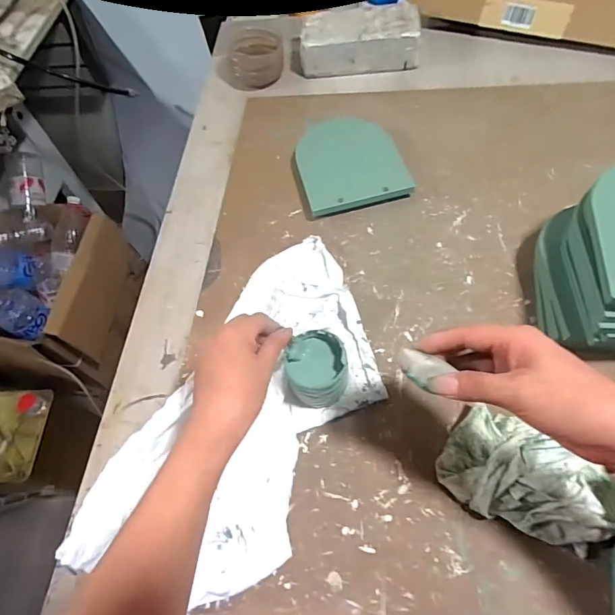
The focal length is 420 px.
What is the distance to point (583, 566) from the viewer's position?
37.3 centimetres

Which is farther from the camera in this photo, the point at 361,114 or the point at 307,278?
the point at 361,114

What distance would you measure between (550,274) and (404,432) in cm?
24.2

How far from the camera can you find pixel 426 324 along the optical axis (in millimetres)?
511

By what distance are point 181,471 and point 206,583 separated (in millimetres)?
143

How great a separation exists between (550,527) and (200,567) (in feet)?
1.033

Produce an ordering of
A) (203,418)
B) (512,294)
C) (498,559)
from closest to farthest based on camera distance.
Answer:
(203,418)
(498,559)
(512,294)

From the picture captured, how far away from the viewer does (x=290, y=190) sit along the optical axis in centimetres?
64.5

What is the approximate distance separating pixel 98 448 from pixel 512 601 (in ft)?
1.436

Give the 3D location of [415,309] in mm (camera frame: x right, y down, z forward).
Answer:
(133, 2, 522)

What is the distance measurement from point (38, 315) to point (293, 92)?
2.905 ft

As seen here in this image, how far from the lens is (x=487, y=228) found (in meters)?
0.573

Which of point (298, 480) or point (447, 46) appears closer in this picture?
point (298, 480)

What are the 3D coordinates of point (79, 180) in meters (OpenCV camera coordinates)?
(-0.906, -0.506, 1.682)

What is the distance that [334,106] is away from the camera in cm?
71.9

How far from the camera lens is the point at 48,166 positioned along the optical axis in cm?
153.8

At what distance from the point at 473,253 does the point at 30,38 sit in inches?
45.97

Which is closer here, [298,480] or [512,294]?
[298,480]

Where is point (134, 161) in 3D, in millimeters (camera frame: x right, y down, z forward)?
(-689, -582, 1684)

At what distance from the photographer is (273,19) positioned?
922 millimetres

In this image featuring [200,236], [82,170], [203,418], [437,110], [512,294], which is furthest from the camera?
[82,170]

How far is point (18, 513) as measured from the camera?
1.367 meters

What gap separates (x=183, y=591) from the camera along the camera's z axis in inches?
11.02
